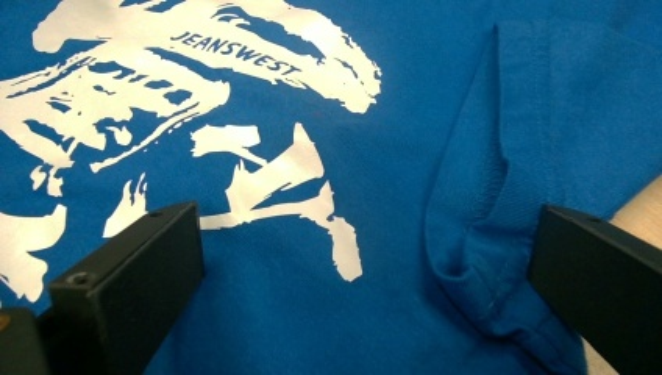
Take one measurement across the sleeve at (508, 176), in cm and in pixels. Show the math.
True size: about 4.4 cm
Edges: (445, 153), (606, 213)
Apparent size = sqrt((606 - 445)^2 + (213 - 153)^2) = 172 px
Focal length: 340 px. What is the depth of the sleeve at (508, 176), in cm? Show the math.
Distance = focal length * true size / apparent size = 340 * 4.4 / 172 = 8.7 cm
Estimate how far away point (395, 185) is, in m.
0.094
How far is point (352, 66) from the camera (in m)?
0.117
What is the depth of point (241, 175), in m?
0.093
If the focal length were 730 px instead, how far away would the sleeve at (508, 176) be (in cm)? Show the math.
Distance = focal length * true size / apparent size = 730 * 4.4 / 172 = 18.7 cm
